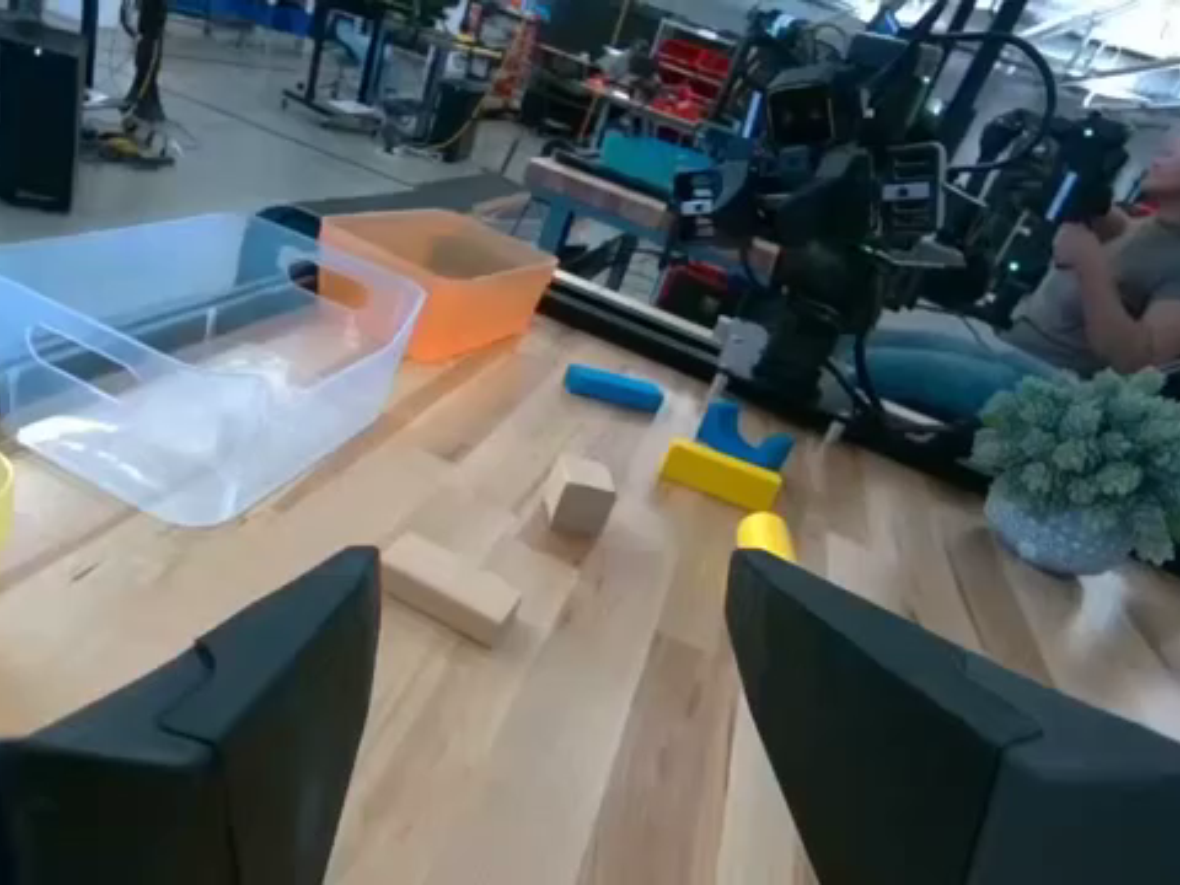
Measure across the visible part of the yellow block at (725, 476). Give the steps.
Real size ≈ 7.5 cm
Endpoints: (667, 455), (776, 495)
Size in the image = √((776 - 667)² + (495 - 455)²) = 116 px
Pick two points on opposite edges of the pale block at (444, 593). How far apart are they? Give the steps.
Real size ≈ 2.7 cm
Endpoints: (433, 616), (462, 561)
Size in the image = √((462 - 433)² + (616 - 561)²) = 62 px
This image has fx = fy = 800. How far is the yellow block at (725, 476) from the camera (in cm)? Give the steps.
Distance from the camera = focal length × real size / size in the image = 800 × 7.5 / 116 = 51.7 cm
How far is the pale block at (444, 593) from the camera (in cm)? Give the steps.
Distance from the camera = focal length × real size / size in the image = 800 × 2.7 / 62 = 34.8 cm
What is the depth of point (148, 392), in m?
0.31
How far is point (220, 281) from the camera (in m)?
0.50
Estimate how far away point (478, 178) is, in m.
4.30
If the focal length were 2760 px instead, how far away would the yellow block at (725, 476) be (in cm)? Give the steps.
Distance from the camera = focal length × real size / size in the image = 2760 × 7.5 / 116 = 178.4 cm
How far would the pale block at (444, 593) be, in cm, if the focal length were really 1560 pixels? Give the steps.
Distance from the camera = focal length × real size / size in the image = 1560 × 2.7 / 62 = 67.9 cm
